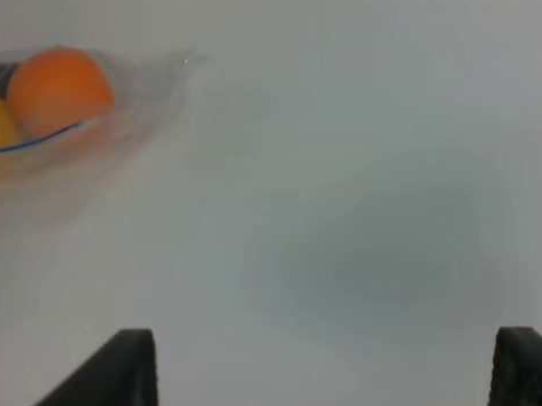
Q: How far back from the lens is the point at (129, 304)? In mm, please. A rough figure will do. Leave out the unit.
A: 399
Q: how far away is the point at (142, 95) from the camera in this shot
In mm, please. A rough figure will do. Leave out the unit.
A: 519
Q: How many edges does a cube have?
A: A cube has twelve edges.
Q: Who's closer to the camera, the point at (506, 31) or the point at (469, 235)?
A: point at (469, 235)
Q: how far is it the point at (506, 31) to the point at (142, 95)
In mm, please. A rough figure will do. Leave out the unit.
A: 267
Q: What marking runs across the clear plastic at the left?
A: A thin blue line
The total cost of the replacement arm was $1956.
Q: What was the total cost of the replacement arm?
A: $1956
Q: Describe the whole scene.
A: A mostly bare, pale grey surface fills the view, with a soft darker shadow on it. At the upper left, clear plastic with a blue strip lies by something rounded and orange, with a bit of yellow beside it. Dark gripper fingers show at the two bottom corners.
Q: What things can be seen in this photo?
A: A clear plastic bag with a blue strip and orange and yellow contents, a pale grey surface, and two dark gripper fingers.
